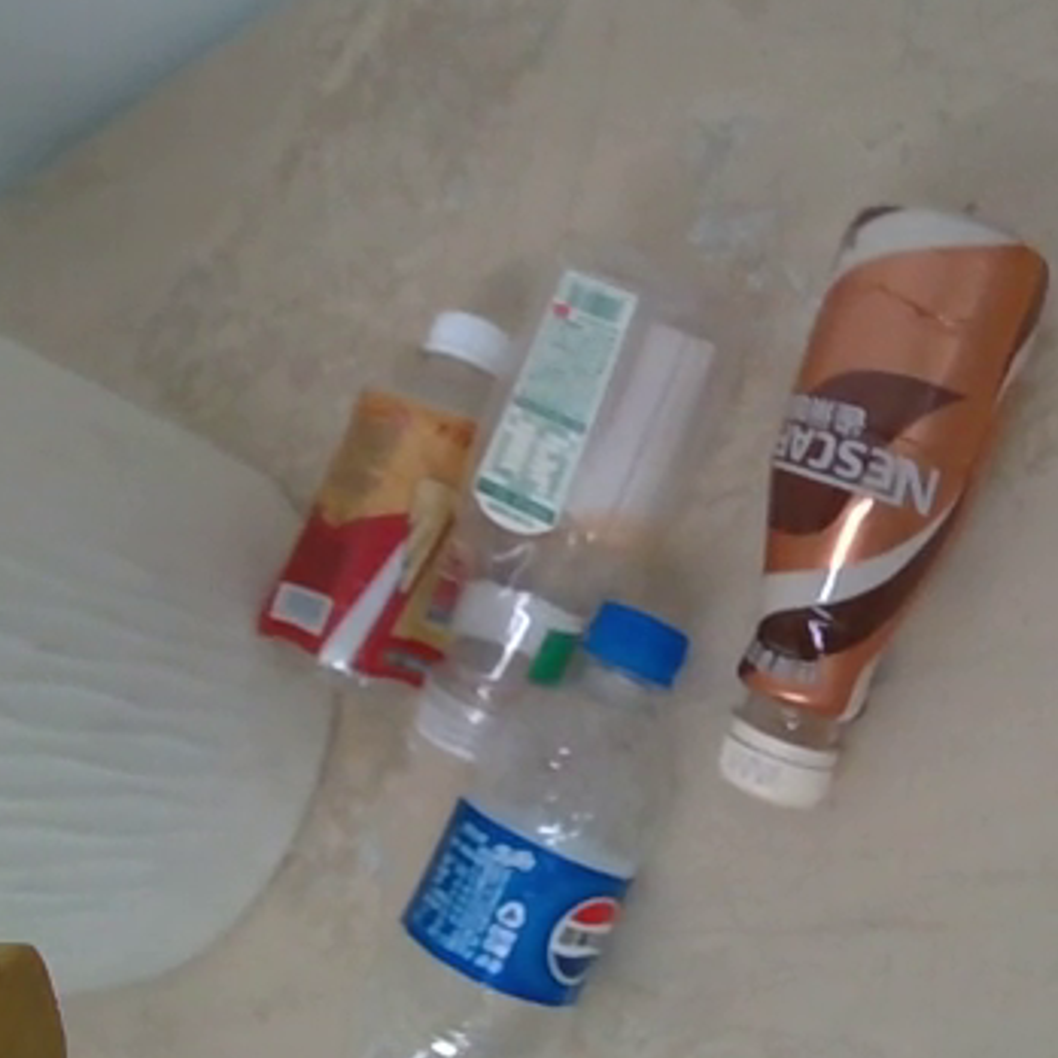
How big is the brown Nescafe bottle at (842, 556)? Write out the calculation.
True span ≈ 16.2 cm
Edges: (758, 794), (964, 215)
Span in the image = √((964 − 758)² + (794 − 215)²) = 615 px
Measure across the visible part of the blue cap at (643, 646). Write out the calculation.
True span ≈ 2.9 cm
Edges: (594, 623), (682, 664)
Span in the image = √((682 − 594)² + (664 − 623)²) = 97 px
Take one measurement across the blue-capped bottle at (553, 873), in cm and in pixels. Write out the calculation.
True span ≈ 5.5 cm
Edges: (445, 835), (626, 899)
Span in the image = √((626 − 445)² + (899 − 835)²) = 192 px
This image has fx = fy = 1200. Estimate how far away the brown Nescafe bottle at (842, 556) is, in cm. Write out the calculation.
Depth = focal length × true span ÷ span in the image = 1200 × 16.2 ÷ 615 = 31.6 cm
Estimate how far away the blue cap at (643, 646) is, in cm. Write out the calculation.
Depth = focal length × true span ÷ span in the image = 1200 × 2.9 ÷ 97 = 35.9 cm
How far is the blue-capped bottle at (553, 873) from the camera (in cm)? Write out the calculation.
Depth = focal length × true span ÷ span in the image = 1200 × 5.5 ÷ 192 = 34.4 cm
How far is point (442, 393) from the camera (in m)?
0.394
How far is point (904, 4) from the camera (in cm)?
40.2
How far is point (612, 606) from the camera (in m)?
0.358
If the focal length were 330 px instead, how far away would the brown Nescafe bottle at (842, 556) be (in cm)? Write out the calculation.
Depth = focal length × true span ÷ span in the image = 330 × 16.2 ÷ 615 = 8.7 cm
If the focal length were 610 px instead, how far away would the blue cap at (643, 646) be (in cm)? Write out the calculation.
Depth = focal length × true span ÷ span in the image = 610 × 2.9 ÷ 97 = 18.2 cm
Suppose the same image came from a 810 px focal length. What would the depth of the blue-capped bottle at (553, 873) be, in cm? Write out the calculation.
Depth = focal length × true span ÷ span in the image = 810 × 5.5 ÷ 192 = 23.2 cm
